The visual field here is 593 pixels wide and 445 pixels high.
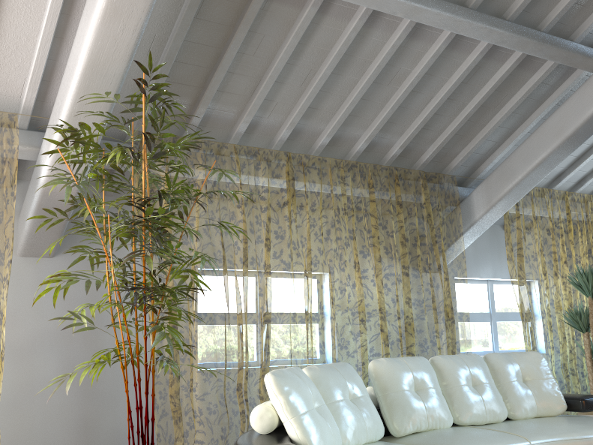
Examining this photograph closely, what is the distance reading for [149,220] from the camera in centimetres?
356

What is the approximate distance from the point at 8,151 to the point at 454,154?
7444 mm

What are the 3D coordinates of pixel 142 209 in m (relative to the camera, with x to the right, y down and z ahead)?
(-0.87, -0.07, 3.74)

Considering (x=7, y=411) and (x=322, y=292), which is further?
(x=322, y=292)

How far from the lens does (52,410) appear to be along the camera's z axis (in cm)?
537

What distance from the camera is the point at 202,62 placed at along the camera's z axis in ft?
16.4

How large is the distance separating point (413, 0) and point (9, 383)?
167 inches

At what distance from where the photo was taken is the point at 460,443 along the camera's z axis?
11.2ft

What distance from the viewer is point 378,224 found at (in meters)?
11.7

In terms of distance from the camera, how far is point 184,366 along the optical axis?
34.0ft

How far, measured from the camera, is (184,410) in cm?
1018

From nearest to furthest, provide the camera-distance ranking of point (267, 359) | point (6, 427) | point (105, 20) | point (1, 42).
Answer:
point (105, 20) → point (1, 42) → point (6, 427) → point (267, 359)

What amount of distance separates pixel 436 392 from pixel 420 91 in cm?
301

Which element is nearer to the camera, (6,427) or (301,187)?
(6,427)

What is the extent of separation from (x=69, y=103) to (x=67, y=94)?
0.06 metres

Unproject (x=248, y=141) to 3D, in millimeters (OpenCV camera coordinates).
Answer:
(-427, -721, 5890)

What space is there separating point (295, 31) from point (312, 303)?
6561 millimetres

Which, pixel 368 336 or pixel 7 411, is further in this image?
pixel 368 336

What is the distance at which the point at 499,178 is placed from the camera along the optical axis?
6.78 meters

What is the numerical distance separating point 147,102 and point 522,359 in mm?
2951

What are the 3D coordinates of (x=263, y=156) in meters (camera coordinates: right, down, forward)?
(-0.55, -1.09, 10.96)

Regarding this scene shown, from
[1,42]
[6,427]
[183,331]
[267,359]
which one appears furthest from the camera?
[267,359]

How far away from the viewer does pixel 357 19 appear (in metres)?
4.98
